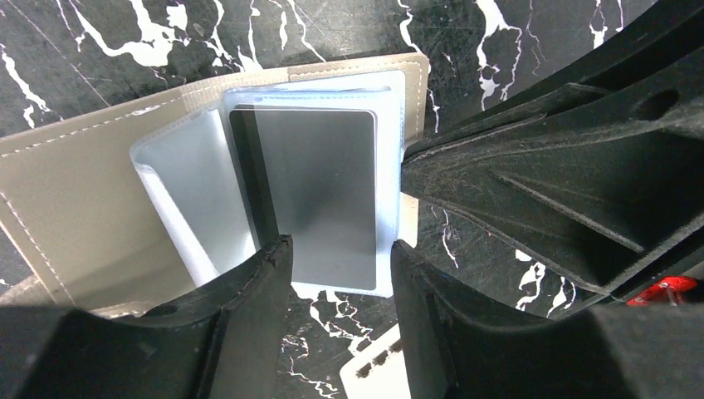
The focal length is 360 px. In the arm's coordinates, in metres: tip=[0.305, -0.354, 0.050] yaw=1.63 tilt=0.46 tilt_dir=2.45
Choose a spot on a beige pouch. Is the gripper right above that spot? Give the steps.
Beige pouch: pixel (79, 218)
Where the gripper would land: (339, 245)
Offset right in the image ≈ -0.097 m
Offset up in the image ≈ 0.016 m
Image right, in the arm's axes = (cos(yaw), sin(yaw)) = (cos(1.63), sin(1.63)) = (-0.059, 0.998)
Image up, in the arm's axes = (-sin(yaw), cos(yaw)) = (-0.998, -0.059)
Move = offset right × image right + offset up × image up = -0.097 × (-0.059, 0.998) + 0.016 × (-0.998, -0.059) = (-0.010, -0.098) m
Goal = tip + move = (0.305, -0.354) + (-0.010, -0.098) = (0.295, -0.452) m
Distance to move = √((-0.010)² + (-0.098)²) = 0.099 m
Lined up (within 0.02 m)? 0.099 ≥ 0.02, so no
